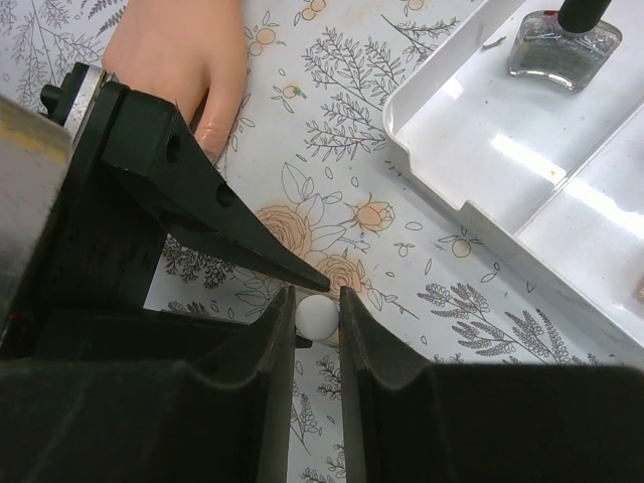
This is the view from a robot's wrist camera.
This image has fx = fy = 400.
Along the viewing direction, how far away is the white cap at (315,318) in cm? approximately 13.1 centimeters
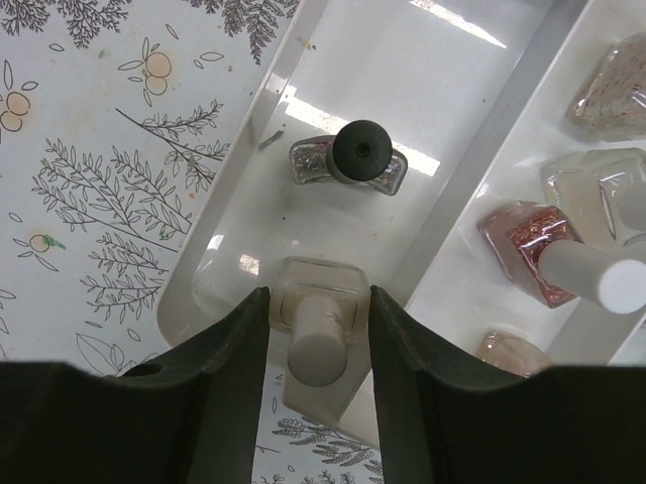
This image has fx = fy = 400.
Along the viewing direction, how far away is the point at (328,246) in cm? approximately 17.0 centimeters
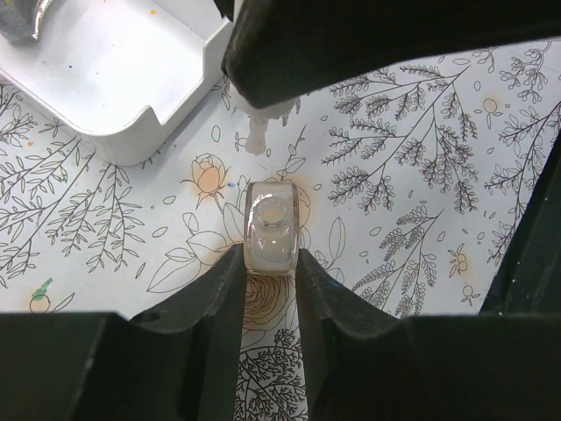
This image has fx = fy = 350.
Along the viewing direction, how far away is the brush stem at (254,139) in cm? approximately 17.1 centimeters
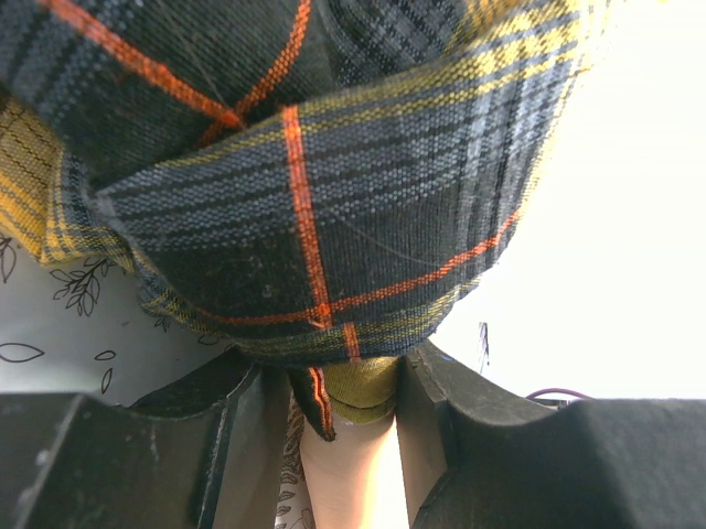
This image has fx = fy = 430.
Along the viewing direction, how far away is the point at (328,173) in cm? approximately 7.7 centimeters
